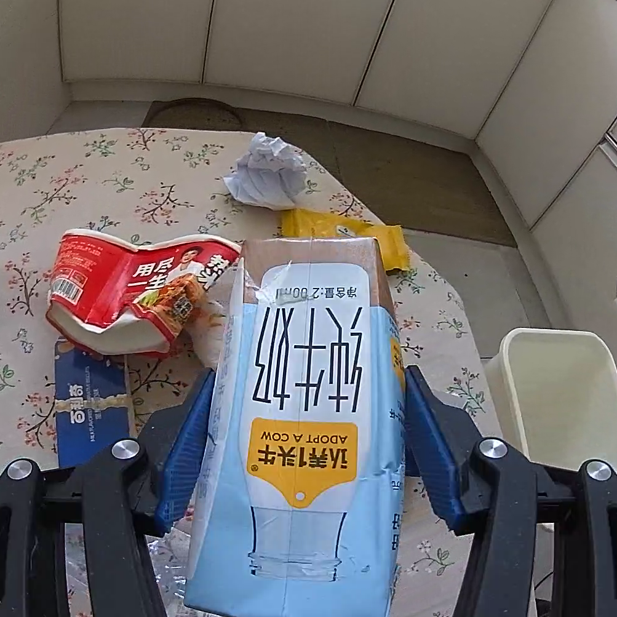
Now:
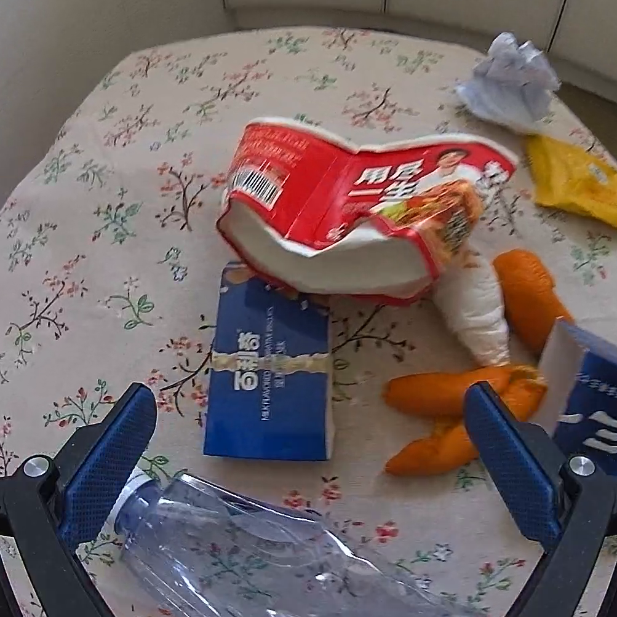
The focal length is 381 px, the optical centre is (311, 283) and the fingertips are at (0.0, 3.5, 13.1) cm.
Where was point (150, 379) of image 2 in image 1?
[18, 425]
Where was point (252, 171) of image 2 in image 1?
[63, 279]
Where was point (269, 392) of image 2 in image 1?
[92, 423]
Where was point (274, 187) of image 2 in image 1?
[77, 289]
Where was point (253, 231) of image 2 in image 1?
[66, 319]
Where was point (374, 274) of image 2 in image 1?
[137, 341]
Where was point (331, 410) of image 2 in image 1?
[135, 432]
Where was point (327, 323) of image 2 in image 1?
[124, 374]
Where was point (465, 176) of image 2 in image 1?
[192, 270]
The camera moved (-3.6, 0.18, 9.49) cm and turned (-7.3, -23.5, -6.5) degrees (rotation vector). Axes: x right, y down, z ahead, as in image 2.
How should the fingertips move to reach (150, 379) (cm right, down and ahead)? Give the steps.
In image 1: (18, 425)
Lens distortion: too large to triangulate
Estimated depth: about 18.2 cm
Right of the camera: about -8.5 cm
Down from the camera: about 5.0 cm
Offset = (right, down, depth) - fingertips = (-8.5, 5.0, 18.2) - (0.0, 3.5, 13.1) = (-8.5, 1.5, 5.1) cm
Would the fingertips close on that exact spot? no
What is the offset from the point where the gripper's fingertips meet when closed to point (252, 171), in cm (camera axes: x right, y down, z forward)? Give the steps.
In image 1: (63, 279)
Lens distortion: large, but it has little effect on this depth
With the camera's turn undone = (63, 279) rotated by (7.3, 23.5, 6.5) degrees = (249, 218)
Disparity in y = 218 - 171 = 47 px
Pixels from centre = 218 - 283 = -65 px
Depth = (focal length * move down - pixels from centre * move ahead) / disparity = (381 * 0.18 - (-65) * 9.49) / 47 = (68.58 - (-616.85)) / 47 = 685.43 / 47 = 14.6 cm
Right of the camera: about -2.4 cm
Down from the camera: about -4.5 cm
Offset = (right, down, depth) - fingertips = (-2.4, -4.5, 14.6) - (0.0, 3.5, 13.1) = (-2.4, -8.0, 1.5) cm
Would the fingertips close on that exact spot? no
